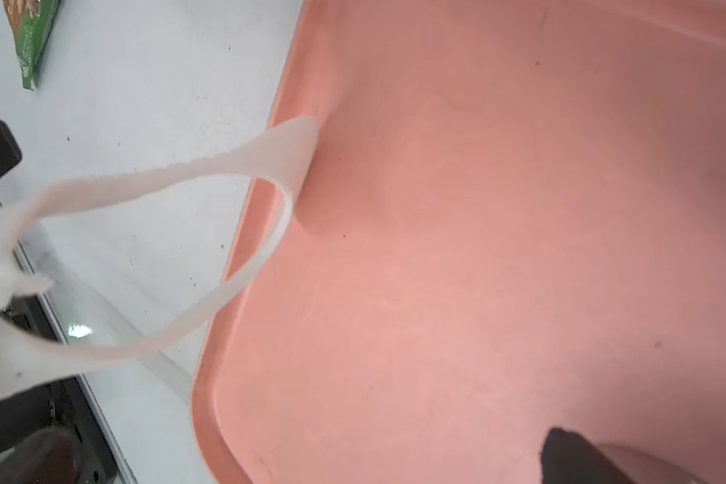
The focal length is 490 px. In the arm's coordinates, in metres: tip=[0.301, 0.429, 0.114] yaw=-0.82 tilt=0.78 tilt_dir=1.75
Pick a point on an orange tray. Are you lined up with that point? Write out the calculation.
Orange tray: at (656, 224)
Spot straight below the gripper: (489, 326)
Gap right in the image ≈ 0.045 m
Gap up in the image ≈ 0.038 m
Image right, in the arm's axes = (cos(yaw), sin(yaw)) = (cos(-0.82), sin(-0.82)) = (0.682, -0.731)
Image up, in the arm's axes = (-sin(yaw), cos(yaw)) = (0.731, 0.682)
Move = gap right * image right + gap up * image up = 0.045 * (0.682, -0.731) + 0.038 * (0.731, 0.682) = (0.058, -0.007) m
New position = tip + move = (0.301, 0.429) + (0.058, -0.007) = (0.359, 0.422) m
Length of the move = sqrt(0.058^2 + (-0.007)^2) = 0.058 m
Lined up (within 0.02 m)? 0.058 >= 0.02, so no
